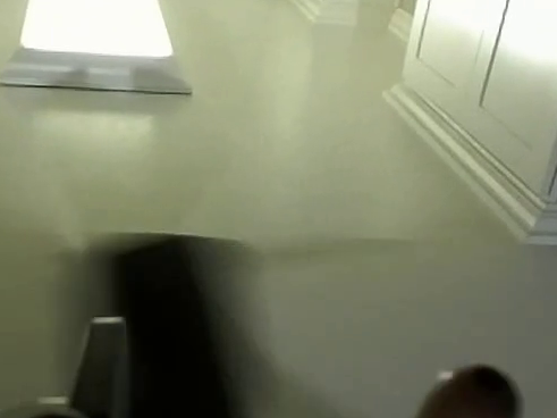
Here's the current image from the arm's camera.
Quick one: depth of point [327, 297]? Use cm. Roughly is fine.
147
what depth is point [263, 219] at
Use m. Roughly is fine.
1.75
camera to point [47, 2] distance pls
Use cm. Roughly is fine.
287
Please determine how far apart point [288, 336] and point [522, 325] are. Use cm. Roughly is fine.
43
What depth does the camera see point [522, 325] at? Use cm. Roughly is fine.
147
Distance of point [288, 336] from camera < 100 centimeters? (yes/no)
No
